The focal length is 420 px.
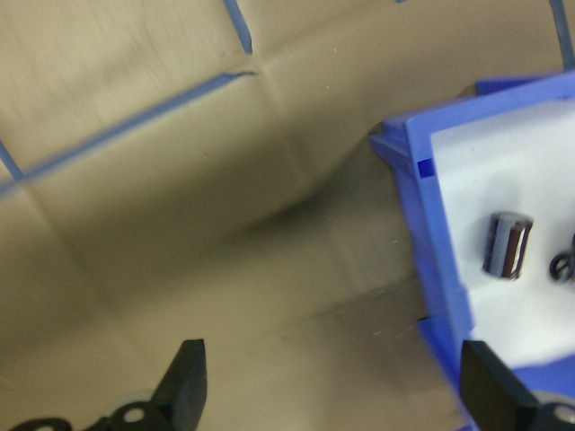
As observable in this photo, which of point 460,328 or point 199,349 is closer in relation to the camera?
point 199,349

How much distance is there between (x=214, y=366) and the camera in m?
0.42

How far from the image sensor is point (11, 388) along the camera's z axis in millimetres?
426

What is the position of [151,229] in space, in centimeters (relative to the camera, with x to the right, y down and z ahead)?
(-12.8, 1.2, 38.1)

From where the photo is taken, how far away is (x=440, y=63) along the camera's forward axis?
0.34 m

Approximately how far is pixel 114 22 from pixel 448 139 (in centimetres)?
28.8

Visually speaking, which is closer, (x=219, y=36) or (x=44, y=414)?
(x=219, y=36)

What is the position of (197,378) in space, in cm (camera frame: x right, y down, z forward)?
(-3.0, 5.1, 13.1)

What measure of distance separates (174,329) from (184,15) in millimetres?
283

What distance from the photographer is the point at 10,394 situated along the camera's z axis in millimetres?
427

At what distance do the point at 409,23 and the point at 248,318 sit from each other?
0.975ft

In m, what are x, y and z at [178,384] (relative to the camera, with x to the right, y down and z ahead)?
(-0.031, 0.046, 0.114)

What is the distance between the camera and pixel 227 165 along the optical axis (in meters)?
0.36

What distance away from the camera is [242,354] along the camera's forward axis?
41.6 cm

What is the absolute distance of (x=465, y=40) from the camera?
33.6 centimetres

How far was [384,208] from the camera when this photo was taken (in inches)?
14.77

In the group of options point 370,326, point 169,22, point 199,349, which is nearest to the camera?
point 199,349

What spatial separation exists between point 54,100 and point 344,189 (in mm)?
259

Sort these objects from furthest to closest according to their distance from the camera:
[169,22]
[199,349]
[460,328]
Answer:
[169,22], [460,328], [199,349]

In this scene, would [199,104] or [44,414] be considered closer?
[199,104]

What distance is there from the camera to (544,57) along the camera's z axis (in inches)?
13.38

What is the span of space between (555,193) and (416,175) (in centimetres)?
20.0

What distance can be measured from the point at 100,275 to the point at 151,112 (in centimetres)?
16.1
